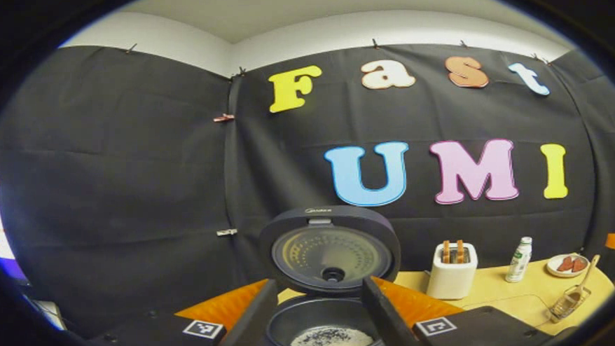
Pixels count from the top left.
Prompt: How far away from the viewer does the white boxy toaster at (452,272) sit in centimetres?
Response: around 44.4 cm

Prompt: Give an estimate of the distance between the white boxy toaster at (452,272) and the dark round rice cooker at (323,340). Report lengths in centimetres.
Response: around 38.4 cm

Prompt: Compute the depth difference, the point at (474,214) minus the dark round rice cooker at (323,340). Report lengths in centimetres.
Response: around 34.1 cm

Prompt: What distance separates the point at (228,146) from the camera in centimetres?
Response: around 113.0 cm

Prompt: Is it the point at (192,328) or the point at (387,152) that's closer to the camera?
Response: the point at (192,328)

